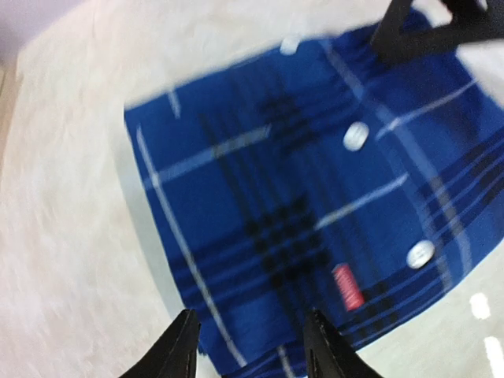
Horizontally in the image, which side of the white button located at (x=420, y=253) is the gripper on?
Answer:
left
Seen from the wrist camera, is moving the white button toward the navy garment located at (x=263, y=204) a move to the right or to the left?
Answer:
left
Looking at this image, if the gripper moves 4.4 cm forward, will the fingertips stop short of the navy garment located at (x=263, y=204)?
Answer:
yes
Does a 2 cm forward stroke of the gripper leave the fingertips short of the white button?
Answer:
yes
